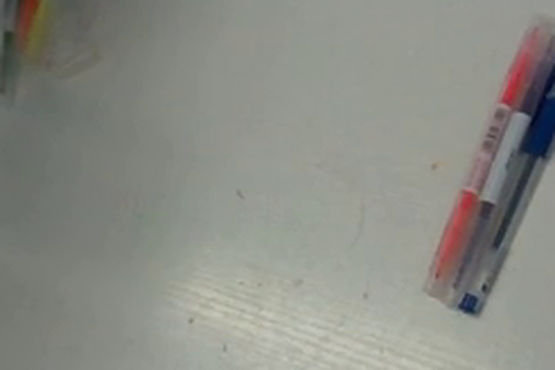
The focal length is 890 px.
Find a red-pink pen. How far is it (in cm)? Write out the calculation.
Pixel: (481, 172)
Endpoints: (433, 293), (539, 24)
Apparent size = sqrt((539 - 433)^2 + (293 - 24)^2) = 289 px
Actual size ≈ 15.0 cm
Depth = focal length * actual size / apparent size = 890 * 15.0 / 289 = 46.2 cm
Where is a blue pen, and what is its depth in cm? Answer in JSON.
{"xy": [544, 129], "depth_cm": 43.2}
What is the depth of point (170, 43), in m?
0.55
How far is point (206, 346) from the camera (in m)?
0.48
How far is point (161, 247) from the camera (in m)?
0.51
